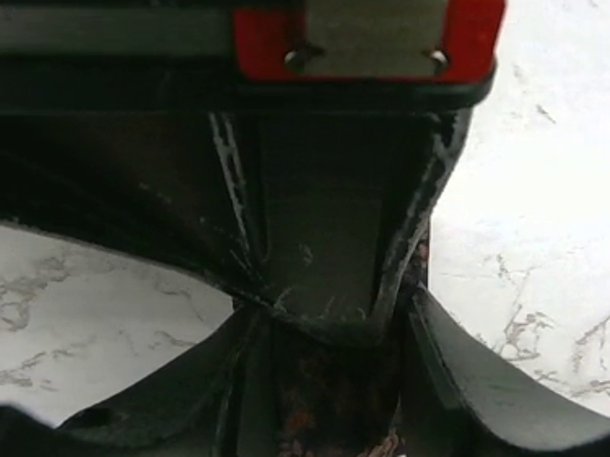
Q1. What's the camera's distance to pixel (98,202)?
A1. 9.1 centimetres.

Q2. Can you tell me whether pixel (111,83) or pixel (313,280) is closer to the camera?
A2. Pixel (111,83).

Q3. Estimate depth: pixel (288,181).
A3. 7.4 centimetres.

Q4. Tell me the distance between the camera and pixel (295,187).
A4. 7.5 centimetres.

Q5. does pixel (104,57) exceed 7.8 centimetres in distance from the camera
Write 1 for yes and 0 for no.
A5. 0

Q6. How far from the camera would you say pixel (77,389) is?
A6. 16.8 centimetres.

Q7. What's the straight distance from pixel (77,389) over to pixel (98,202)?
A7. 9.4 centimetres.

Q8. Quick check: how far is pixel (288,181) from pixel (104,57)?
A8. 2.7 centimetres.

